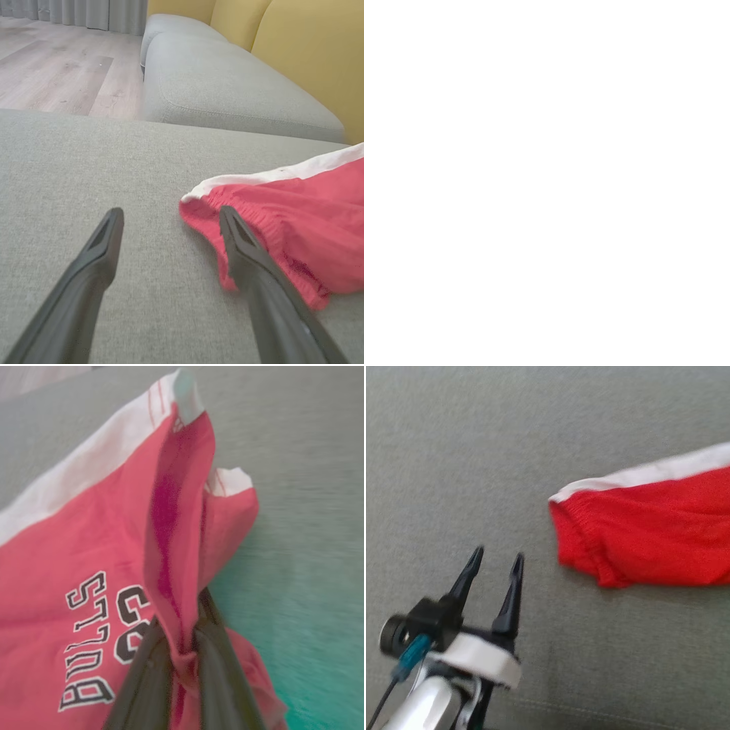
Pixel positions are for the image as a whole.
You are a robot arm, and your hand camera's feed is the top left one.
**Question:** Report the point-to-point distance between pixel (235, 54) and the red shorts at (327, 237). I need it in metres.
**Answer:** Roughly 1.122m in a straight line.

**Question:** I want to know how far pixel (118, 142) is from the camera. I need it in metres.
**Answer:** It's roughly 0.332m from the lens.

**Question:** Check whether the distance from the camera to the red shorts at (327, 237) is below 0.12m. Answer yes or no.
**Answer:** no

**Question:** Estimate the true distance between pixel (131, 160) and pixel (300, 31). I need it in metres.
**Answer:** That's roughly 1.146m.

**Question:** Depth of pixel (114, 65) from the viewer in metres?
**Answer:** The depth is 2.001m.

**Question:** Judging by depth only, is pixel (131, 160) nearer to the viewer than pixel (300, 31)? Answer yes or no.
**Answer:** yes

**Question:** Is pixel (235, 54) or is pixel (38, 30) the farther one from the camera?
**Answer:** I think pixel (38, 30).

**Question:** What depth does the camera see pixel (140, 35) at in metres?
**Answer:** Depth: 3.372m.

